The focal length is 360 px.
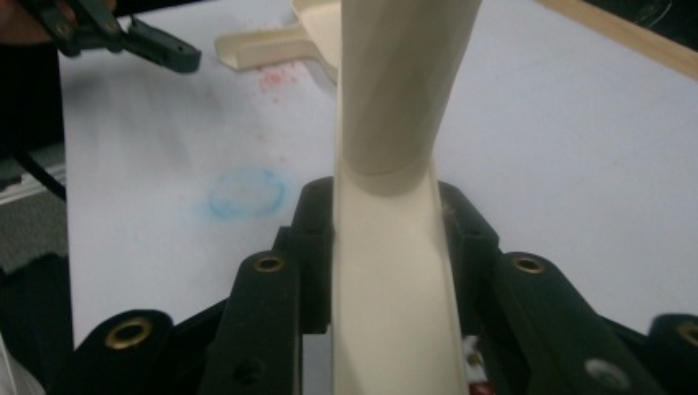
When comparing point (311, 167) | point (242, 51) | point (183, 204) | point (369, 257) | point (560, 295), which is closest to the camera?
point (560, 295)

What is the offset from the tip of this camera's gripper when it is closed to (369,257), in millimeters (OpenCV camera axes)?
(-4, 7, -29)

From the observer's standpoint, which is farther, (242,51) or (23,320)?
(242,51)

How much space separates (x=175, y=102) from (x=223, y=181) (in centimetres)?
10.3

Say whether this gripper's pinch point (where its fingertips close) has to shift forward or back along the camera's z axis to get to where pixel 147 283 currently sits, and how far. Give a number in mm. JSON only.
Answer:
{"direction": "forward", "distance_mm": 80}

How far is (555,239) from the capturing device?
8.32 inches

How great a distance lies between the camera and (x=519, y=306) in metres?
0.060

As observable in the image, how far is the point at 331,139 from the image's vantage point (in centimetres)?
26.5

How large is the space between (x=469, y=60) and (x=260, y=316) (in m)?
0.341

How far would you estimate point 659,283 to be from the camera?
0.194 m

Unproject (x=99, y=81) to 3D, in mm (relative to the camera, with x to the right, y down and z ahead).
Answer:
(-218, -102, 311)

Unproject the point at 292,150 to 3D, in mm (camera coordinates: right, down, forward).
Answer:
(-40, -34, 258)

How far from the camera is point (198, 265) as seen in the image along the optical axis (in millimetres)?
200

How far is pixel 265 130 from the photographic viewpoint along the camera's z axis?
0.271 meters

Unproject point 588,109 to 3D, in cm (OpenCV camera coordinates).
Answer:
(19.6, -7.2, 28.9)

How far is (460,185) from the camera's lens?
0.778 ft

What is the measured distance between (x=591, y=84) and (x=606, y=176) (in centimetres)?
11.5

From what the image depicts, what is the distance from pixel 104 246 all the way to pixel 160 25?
0.274 meters

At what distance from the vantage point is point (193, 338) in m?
0.065

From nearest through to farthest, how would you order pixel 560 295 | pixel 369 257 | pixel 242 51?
pixel 560 295
pixel 369 257
pixel 242 51

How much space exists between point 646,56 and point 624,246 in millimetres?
277

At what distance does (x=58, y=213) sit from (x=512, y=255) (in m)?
1.347

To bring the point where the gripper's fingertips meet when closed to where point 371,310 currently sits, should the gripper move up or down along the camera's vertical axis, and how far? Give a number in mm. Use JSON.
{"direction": "down", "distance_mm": 17}

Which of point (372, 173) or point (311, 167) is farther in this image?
point (311, 167)

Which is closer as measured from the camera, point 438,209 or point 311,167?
point 438,209

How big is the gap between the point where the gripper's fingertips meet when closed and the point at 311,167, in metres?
0.142

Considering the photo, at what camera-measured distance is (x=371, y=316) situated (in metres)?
0.074
